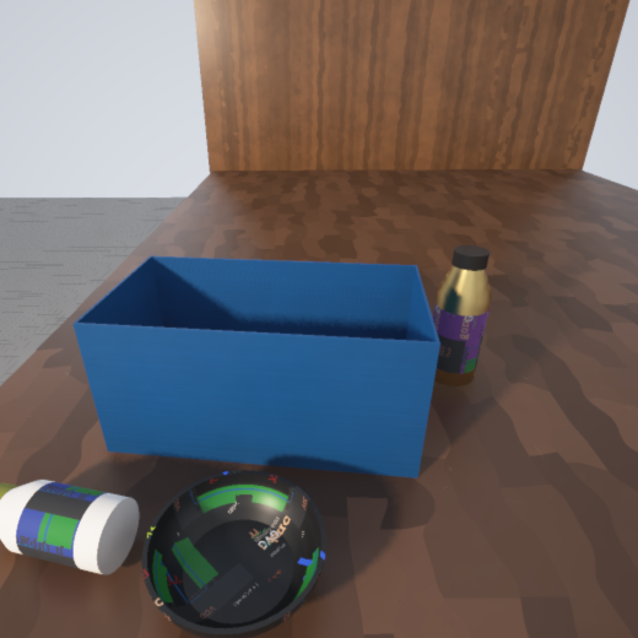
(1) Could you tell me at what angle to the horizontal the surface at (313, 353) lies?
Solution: 90°.
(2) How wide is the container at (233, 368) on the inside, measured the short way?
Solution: 13 cm.
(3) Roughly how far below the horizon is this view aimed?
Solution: 28°.
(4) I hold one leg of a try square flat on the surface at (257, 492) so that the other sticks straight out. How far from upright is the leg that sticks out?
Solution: 59°.
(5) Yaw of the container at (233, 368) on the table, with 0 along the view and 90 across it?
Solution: 86°.
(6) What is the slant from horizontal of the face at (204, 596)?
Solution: 0°.
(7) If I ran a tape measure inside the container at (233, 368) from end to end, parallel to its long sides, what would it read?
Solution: 24 cm.
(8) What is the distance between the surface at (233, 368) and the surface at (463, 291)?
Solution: 22 cm.
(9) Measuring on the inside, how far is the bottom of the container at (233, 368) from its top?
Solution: 12 cm.
